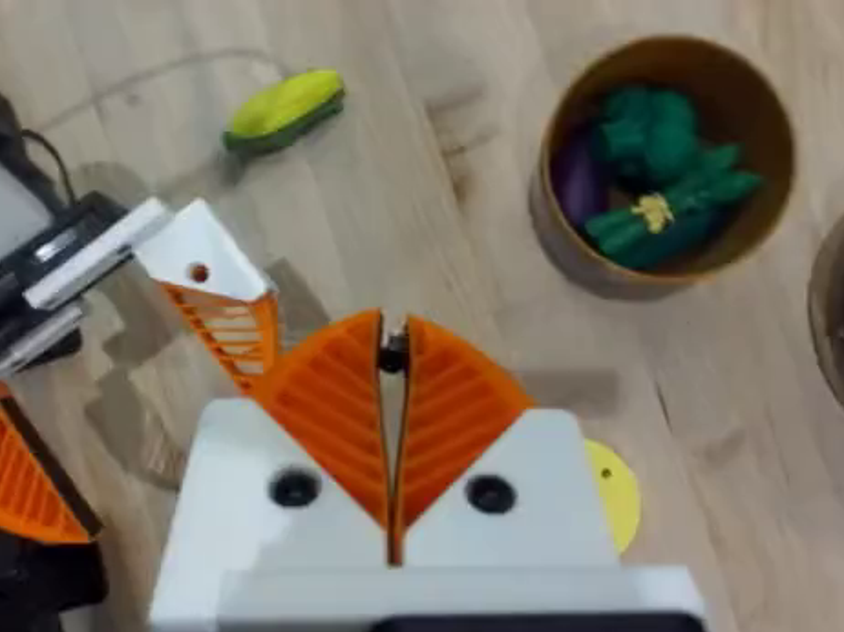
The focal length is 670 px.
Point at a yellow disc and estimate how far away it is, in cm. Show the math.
Location: (618, 490)
Endpoints: (605, 447), (633, 537)
Size in pixels = √((633 − 605)² + (537 − 447)²) = 94 px
True size ≈ 6.2 cm
Distance from the camera = focal length × true size / size in pixels = 670 × 6.2 / 94 = 44.2 cm
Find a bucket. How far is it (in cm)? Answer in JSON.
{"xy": [687, 64], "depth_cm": 39.4}
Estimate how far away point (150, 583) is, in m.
0.47
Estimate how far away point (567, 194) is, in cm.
43.0
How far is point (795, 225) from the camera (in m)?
0.47
